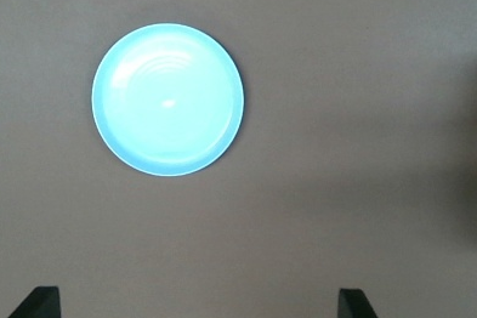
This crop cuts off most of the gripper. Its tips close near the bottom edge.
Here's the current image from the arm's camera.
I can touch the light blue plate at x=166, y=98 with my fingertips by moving 2.6 inches left, 2.9 inches up and 16.8 inches forward.
